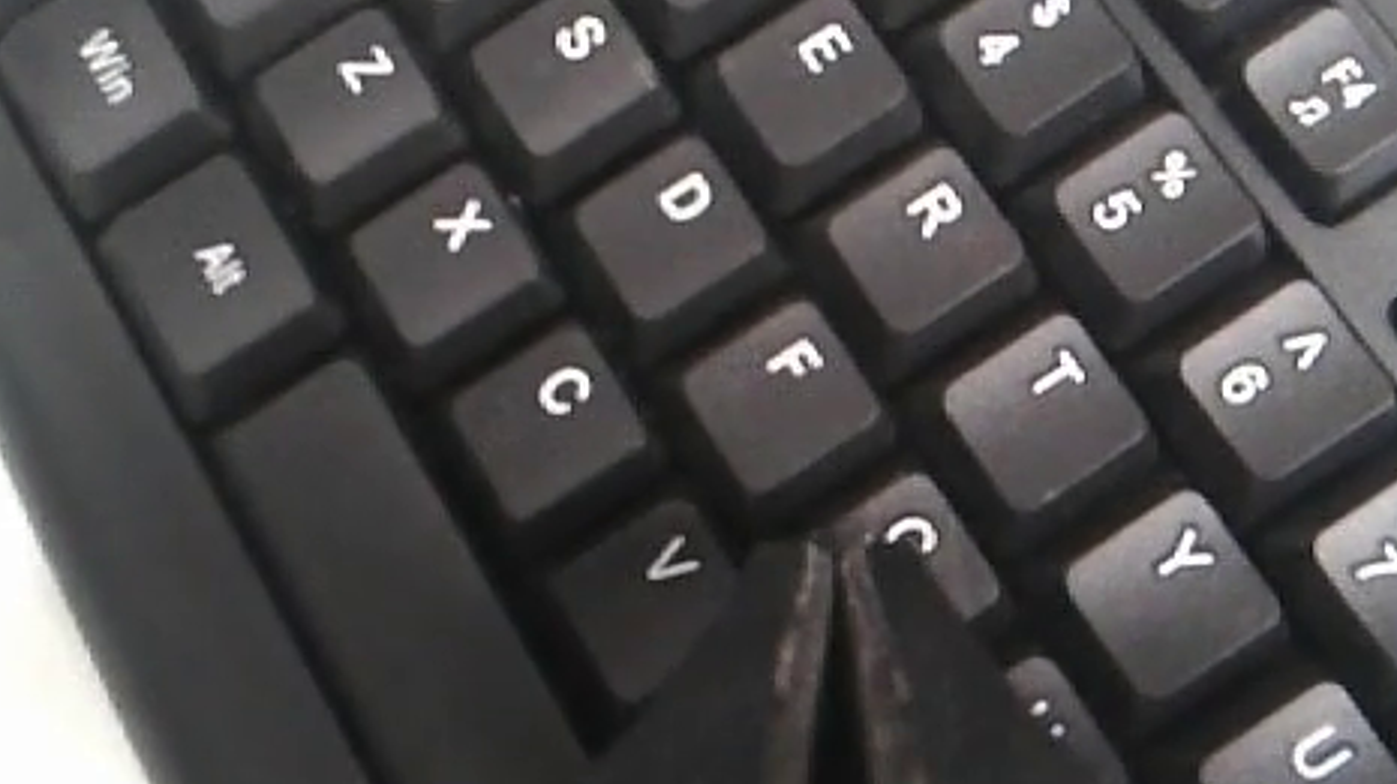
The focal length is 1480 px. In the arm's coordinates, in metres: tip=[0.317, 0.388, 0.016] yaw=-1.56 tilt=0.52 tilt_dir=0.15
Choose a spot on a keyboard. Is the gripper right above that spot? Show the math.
Keyboard: at (554, 130)
Spot straight below the gripper: (838, 719)
Gap right in the image ≈ -0.027 m
Gap up in the image ≈ 0.053 m
Image right, in the arm's axes = (cos(yaw), sin(yaw)) = (cos(-1.56), sin(-1.56)) = (0.011, -1.000)
Image up, in the arm's axes = (-sin(yaw), cos(yaw)) = (1.000, 0.011)
Move = gap right × image right + gap up × image up = -0.027 × (0.011, -1.000) + 0.053 × (1.000, 0.011) = (0.053, 0.028) m
New position = tip + move = (0.317, 0.388) + (0.053, 0.028) = (0.370, 0.416) m
Distance to move = √(0.053² + 0.028²) = 0.060 m
Lined up (within 0.02 m)? 0.060 ≥ 0.02, so no
